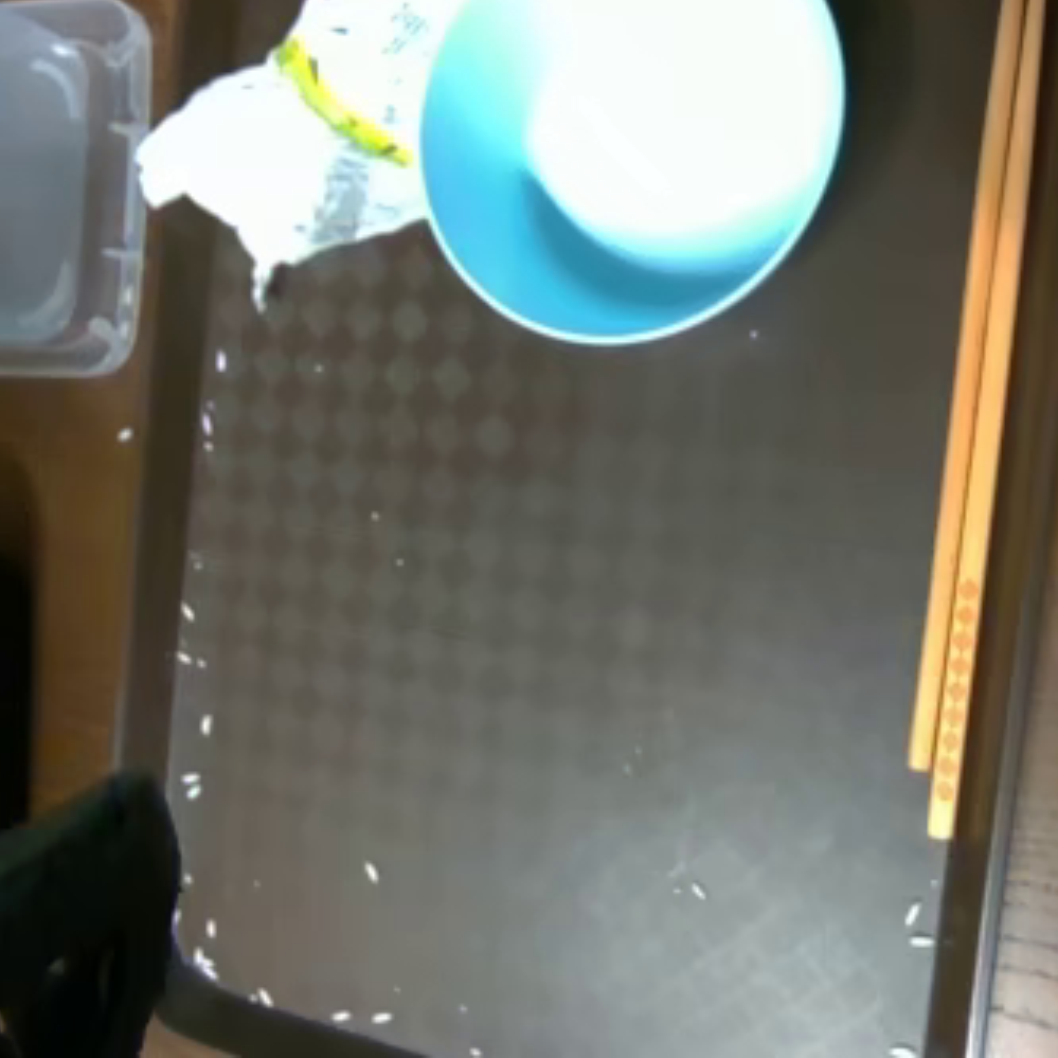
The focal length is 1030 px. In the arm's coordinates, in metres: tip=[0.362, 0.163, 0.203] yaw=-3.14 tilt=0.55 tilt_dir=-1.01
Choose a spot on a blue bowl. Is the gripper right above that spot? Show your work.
Blue bowl: pixel (633, 87)
Going straight down, the gripper lands at: (893, 628)
Gap right in the image ≈ -0.077 m
Gap up in the image ≈ 0.162 m
Image right, in the arm's axes = (cos(yaw), sin(yaw)) = (cos(-3.14), sin(-3.14)) = (-1.000, -0.002)
Image up, in the arm's axes = (-sin(yaw), cos(yaw)) = (0.002, -1.000)
Move = gap right · image right + gap up · image up = -0.077 · (-1.000, -0.002) + 0.162 · (0.002, -1.000) = (0.077, -0.162) m
Goal = tip + move = (0.362, 0.163) + (0.077, -0.162) = (0.439, 0.001) m
Distance to move = √(0.077² + (-0.162)²) = 0.179 m
Lined up (within 0.02 m)? 0.179 ≥ 0.02, so no
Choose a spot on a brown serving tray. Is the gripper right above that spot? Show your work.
Brown serving tray: pixel (535, 563)
Going straight down, the gripper lands at: (893, 628)
Gap right in the image ≈ -0.111 m
Gap up in the image ≈ 0.015 m
Image right, in the arm's axes = (cos(yaw), sin(yaw)) = (cos(-3.14), sin(-3.14)) = (-1.000, -0.002)
Image up, in the arm's axes = (-sin(yaw), cos(yaw)) = (0.002, -1.000)
Move = gap right · image right + gap up · image up = -0.111 · (-1.000, -0.002) + 0.015 · (0.002, -1.000) = (0.111, -0.015) m
Goal = tip + move = (0.362, 0.163) + (0.111, -0.015) = (0.473, 0.148) m
Distance to move = √(0.111² + (-0.015)²) = 0.112 m
Lined up (within 0.02 m)? 0.112 ≥ 0.02, so no
